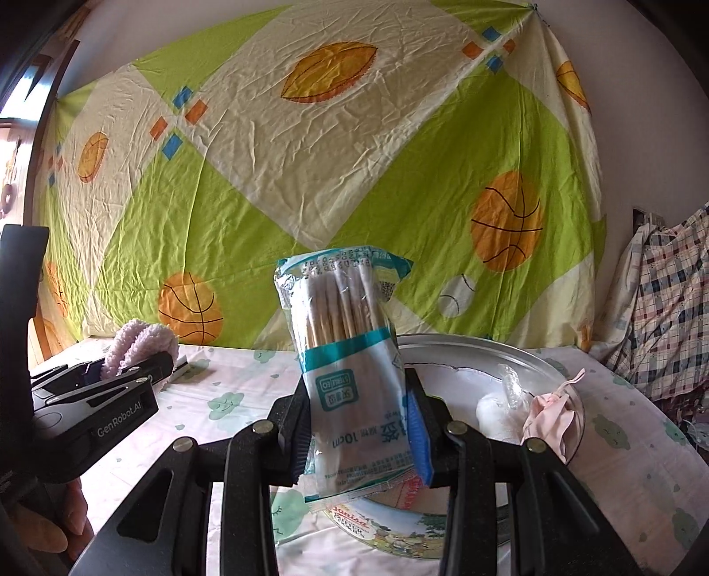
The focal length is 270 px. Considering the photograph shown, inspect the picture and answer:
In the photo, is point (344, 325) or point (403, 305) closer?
point (344, 325)

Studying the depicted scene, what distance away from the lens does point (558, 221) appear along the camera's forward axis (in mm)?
351

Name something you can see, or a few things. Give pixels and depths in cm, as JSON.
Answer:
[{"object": "cotton swab packet", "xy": [350, 368], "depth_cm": 10.4}, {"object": "round tin", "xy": [465, 350], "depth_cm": 34.0}]

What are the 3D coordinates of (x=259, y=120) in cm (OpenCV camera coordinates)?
(-14.9, -27.7, 32.2)

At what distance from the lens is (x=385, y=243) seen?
399mm

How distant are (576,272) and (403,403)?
1.433 ft

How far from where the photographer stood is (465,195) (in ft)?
1.212

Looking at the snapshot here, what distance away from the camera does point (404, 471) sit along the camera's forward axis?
97mm

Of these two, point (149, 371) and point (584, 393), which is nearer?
point (149, 371)

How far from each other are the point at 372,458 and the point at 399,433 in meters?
0.015

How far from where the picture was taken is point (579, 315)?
0.359 meters

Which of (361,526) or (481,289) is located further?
(481,289)

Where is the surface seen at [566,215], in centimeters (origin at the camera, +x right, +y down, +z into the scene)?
(35.0, -15.0, 33.8)

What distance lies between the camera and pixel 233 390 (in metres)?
0.337

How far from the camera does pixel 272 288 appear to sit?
41.2cm

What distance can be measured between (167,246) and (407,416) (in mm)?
465

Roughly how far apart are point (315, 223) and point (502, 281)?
306 millimetres

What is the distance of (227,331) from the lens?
0.445 meters
